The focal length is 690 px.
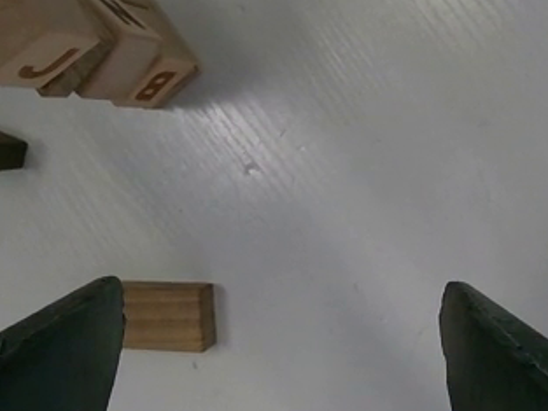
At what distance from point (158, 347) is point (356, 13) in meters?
0.175

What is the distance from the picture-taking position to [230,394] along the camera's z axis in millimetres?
330

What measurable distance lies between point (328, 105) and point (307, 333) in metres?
0.103

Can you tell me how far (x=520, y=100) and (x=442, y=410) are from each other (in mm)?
136

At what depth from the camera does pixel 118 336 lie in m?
0.147

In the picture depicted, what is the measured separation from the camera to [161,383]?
34.2 centimetres

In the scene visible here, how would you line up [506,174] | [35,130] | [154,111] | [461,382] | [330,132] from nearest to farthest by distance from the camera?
[461,382]
[506,174]
[330,132]
[154,111]
[35,130]

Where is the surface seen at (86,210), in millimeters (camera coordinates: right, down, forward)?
(-92, 3, 343)

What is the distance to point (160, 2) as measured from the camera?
1.040ft

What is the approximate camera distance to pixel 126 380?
348 millimetres

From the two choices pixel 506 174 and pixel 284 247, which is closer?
pixel 506 174

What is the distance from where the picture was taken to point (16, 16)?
0.666ft

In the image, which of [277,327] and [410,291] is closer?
[410,291]

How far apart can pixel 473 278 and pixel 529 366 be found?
0.199 metres

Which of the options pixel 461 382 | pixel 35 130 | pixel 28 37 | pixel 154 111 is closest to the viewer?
pixel 461 382

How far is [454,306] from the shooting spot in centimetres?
13.4

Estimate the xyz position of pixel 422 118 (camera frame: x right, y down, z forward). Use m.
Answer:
(0.062, -0.036, 0.285)

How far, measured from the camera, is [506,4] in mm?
269

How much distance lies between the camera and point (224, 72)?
12.25 inches

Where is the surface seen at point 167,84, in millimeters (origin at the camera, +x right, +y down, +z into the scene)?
(-45, -52, 297)

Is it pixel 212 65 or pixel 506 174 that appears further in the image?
pixel 212 65

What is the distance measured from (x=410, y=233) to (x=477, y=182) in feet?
0.115

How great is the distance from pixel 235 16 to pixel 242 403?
17.9cm
